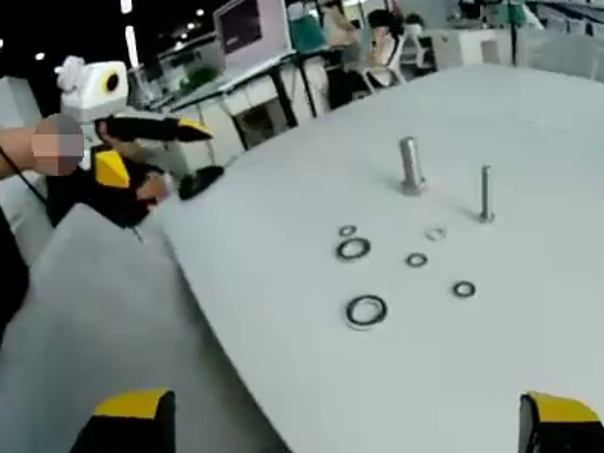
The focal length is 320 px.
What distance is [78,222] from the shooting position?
31.4 cm

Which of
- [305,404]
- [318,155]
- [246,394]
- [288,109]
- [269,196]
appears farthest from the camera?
[288,109]

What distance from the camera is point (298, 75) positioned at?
7.004 feet

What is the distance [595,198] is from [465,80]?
26.09 inches

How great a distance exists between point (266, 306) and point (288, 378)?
8.4cm

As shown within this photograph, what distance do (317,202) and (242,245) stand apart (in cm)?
10.9

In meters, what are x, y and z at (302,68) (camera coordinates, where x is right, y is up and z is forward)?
(-0.018, 0.999, 1.877)

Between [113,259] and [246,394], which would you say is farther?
[113,259]

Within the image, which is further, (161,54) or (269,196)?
(161,54)

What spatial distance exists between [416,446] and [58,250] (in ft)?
1.20

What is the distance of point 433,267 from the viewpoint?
9.97 inches

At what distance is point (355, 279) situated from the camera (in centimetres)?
27.5

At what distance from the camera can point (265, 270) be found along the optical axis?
1.094 ft

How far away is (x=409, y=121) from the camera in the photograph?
0.57 meters

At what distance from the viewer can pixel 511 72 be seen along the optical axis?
746 mm

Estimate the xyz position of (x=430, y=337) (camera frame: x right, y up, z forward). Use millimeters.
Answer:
(87, -75, 200)

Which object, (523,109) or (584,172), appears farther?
(523,109)

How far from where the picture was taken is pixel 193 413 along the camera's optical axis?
208 millimetres

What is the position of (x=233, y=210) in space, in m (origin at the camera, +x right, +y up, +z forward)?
(-0.105, 0.025, 0.487)

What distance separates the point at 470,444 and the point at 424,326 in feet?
0.30

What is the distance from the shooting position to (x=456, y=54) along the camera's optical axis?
2.82m

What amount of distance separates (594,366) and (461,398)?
0.309 ft

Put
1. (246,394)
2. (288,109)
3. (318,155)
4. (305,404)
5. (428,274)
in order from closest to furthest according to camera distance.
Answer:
(305,404)
(246,394)
(428,274)
(318,155)
(288,109)
